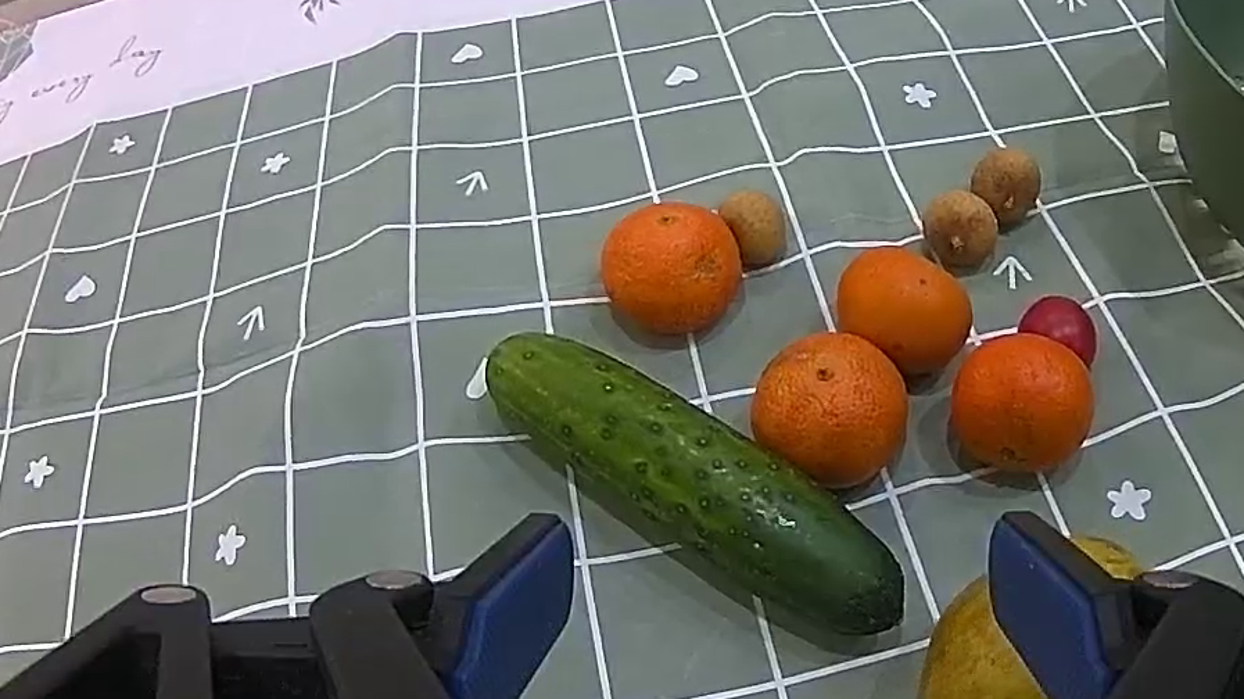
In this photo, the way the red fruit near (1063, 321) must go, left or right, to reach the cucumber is left.
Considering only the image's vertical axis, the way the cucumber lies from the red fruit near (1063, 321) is down.
